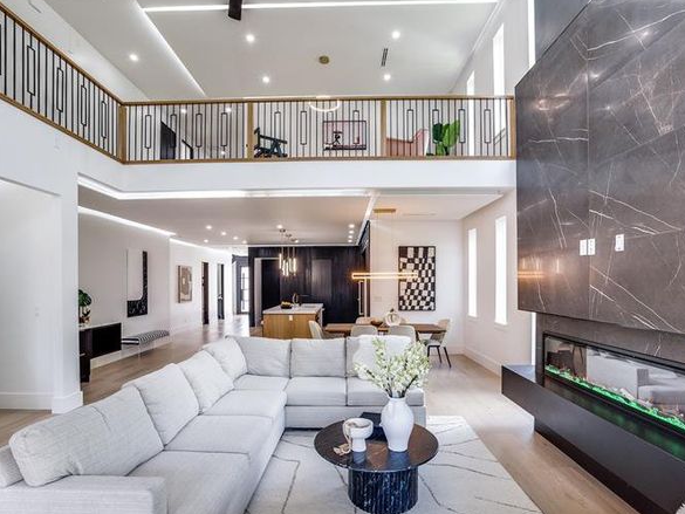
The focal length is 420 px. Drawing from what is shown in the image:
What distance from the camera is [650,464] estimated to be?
6.95ft

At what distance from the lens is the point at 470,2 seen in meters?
6.61

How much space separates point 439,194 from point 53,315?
4.99 metres

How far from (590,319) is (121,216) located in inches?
286

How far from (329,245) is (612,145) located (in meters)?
10.4

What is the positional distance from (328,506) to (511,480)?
4.39 feet

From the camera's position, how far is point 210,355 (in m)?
3.77

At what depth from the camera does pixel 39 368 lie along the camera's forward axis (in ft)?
15.1

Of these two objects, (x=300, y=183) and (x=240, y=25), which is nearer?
(x=300, y=183)

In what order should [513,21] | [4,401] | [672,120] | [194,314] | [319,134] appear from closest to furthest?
[672,120] < [4,401] < [513,21] < [319,134] < [194,314]

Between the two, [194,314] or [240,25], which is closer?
[240,25]

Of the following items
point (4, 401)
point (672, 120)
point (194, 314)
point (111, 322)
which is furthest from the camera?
point (194, 314)

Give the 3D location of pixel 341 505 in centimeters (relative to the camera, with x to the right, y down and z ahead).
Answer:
(-1, 157, 254)

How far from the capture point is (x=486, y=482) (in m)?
2.85

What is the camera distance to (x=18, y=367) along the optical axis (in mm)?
4630

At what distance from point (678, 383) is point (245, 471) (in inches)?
98.4

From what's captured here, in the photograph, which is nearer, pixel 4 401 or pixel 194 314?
pixel 4 401

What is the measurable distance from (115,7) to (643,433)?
27.1 feet

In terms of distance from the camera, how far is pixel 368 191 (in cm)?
581

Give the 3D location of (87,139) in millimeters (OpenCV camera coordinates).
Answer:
(-3171, -1423, 5324)

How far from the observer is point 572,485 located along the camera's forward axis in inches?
112

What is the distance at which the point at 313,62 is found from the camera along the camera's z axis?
813 centimetres

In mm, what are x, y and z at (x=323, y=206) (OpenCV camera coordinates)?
(-304, -756, 6705)
